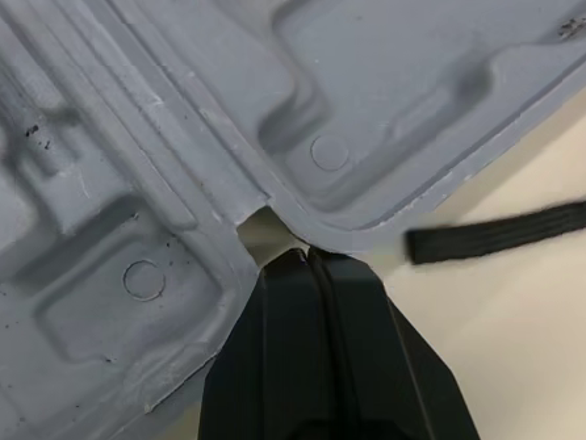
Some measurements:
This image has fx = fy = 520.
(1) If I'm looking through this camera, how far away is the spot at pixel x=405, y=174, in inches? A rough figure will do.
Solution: around 4 inches
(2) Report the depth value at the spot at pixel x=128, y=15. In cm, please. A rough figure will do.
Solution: around 10 centimeters
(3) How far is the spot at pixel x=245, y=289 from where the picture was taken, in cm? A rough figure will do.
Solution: around 9 centimeters
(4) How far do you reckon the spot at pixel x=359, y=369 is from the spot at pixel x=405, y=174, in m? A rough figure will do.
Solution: around 0.05 meters
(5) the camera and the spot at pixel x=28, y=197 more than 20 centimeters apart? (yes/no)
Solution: no
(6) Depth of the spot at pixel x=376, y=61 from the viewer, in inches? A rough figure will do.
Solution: around 5 inches
